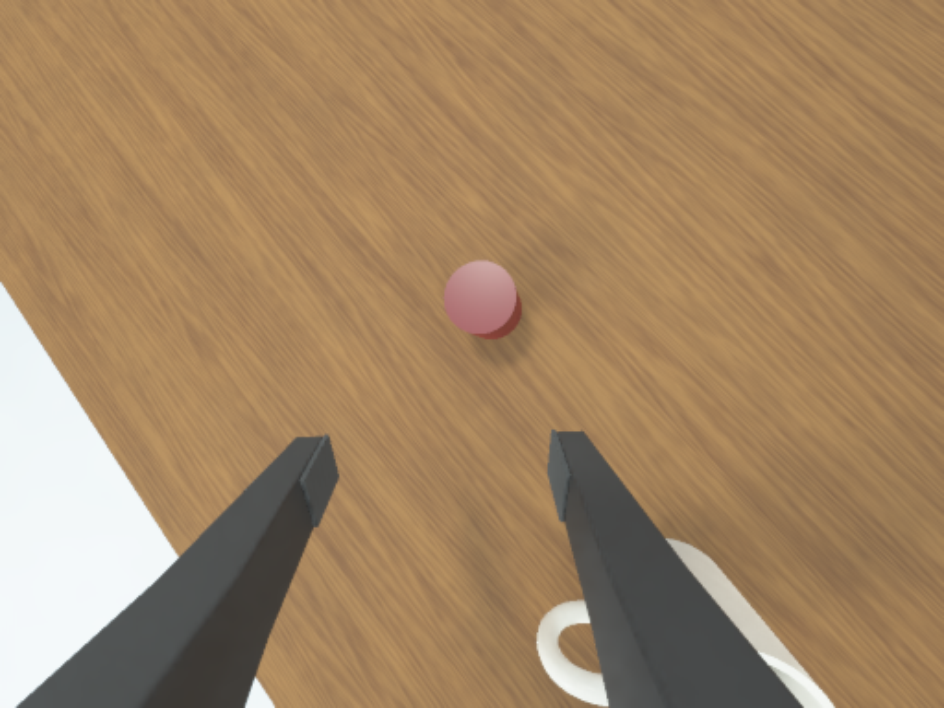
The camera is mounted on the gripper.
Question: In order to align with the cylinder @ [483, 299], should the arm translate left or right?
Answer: Right

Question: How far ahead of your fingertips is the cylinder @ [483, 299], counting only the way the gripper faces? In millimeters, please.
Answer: About 99 mm

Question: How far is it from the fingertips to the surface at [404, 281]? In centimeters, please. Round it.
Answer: About 16 cm

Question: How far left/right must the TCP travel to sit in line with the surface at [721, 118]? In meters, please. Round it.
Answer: Right: 0.15 m

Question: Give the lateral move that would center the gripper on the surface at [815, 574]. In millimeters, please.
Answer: Right: 193 mm

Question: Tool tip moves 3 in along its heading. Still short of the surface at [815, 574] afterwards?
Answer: No

